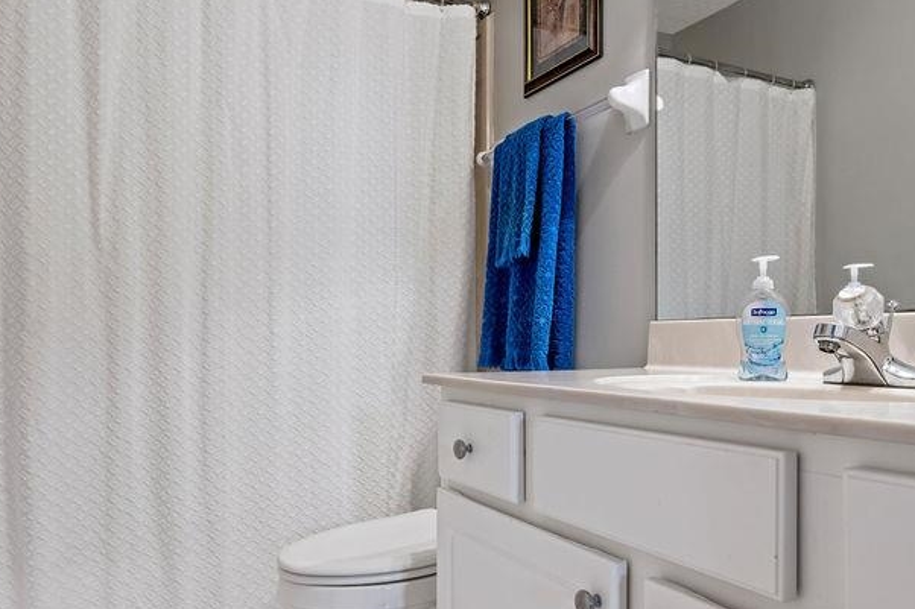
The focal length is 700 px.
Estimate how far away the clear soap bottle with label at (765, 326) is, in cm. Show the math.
Edges: (763, 254), (762, 381)
Real size ≈ 20.8 cm
Size in pixels = √((763 - 762)² + (381 - 254)²) = 127 px
Distance from the camera = focal length × real size / size in pixels = 700 × 20.8 / 127 = 114.6 cm
